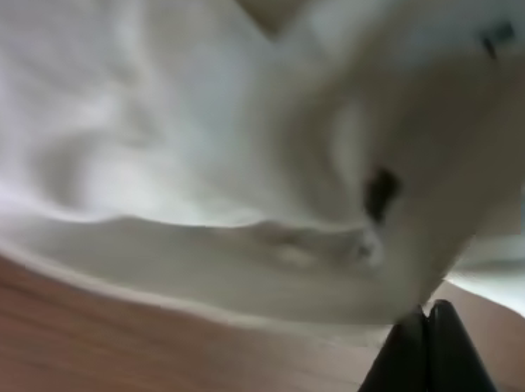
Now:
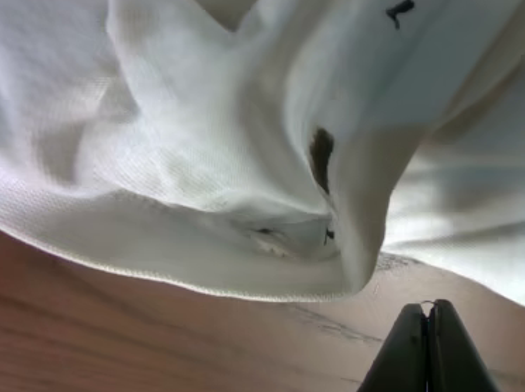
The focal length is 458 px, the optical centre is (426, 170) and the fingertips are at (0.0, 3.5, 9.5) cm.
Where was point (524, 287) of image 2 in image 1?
out of view
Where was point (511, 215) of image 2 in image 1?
out of view
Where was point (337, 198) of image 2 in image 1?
[392, 233]
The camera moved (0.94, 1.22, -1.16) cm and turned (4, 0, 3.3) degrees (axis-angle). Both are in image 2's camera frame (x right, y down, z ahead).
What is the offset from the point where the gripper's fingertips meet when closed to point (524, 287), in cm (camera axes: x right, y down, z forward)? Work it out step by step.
In image 1: out of view, so can't triangulate
Estimated depth ≈ 11.6 cm
Right of the camera = (x - centre x) · depth / focal length = (524 - 426) · 11.6 / 458 = 2.5 cm
Down from the camera = (y - centre y) · depth / focal length = (287 - 170) · 11.6 / 458 = 3.0 cm
Offset = (right, down, depth) - fingertips = (2.5, 3.0, 11.6) - (0.0, 3.5, 9.5) = (2.5, -0.5, 2.1) cm
If I closed now, would that point be between the fingertips? no
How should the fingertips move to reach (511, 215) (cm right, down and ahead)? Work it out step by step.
In image 1: out of view, so can't triangulate
Estimated depth ≈ 11.1 cm
Right of the camera = (x - centre x) · depth / focal length = (511 - 426) · 11.1 / 458 = 2.1 cm
Down from the camera = (y - centre y) · depth / focal length = (215 - 170) · 11.1 / 458 = 1.1 cm
Offset = (right, down, depth) - fingertips = (2.1, 1.1, 11.1) - (0.0, 3.5, 9.5) = (2.1, -2.4, 1.6) cm
If I closed now, would that point be between the fingertips? no
